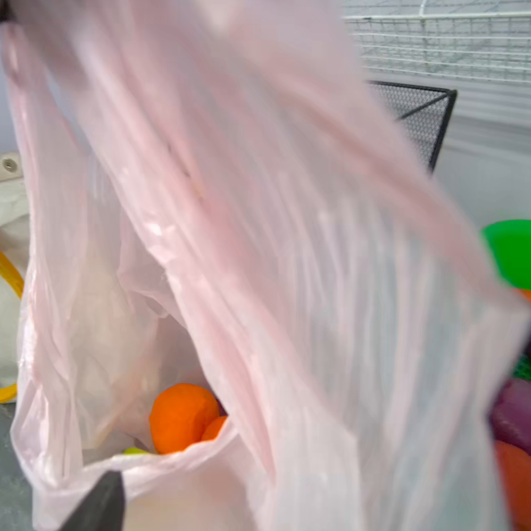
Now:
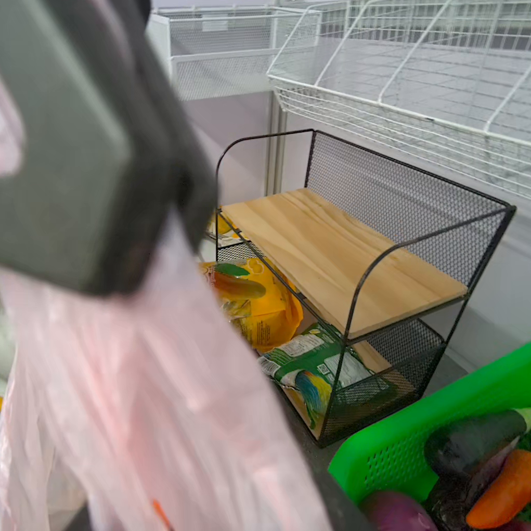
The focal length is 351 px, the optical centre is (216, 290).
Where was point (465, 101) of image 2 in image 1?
[392, 14]
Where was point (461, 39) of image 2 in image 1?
out of view
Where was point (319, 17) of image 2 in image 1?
out of view
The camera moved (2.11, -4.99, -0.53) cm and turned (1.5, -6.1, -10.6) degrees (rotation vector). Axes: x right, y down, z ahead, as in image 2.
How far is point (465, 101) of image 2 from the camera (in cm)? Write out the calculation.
In image 1: (392, 14)
Lens distortion: small, but non-square pixels can throw off triangulation
Depth ≈ 43.1 cm
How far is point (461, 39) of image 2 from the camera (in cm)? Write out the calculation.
In image 1: out of view, so can't triangulate
Depth ≈ 41.3 cm
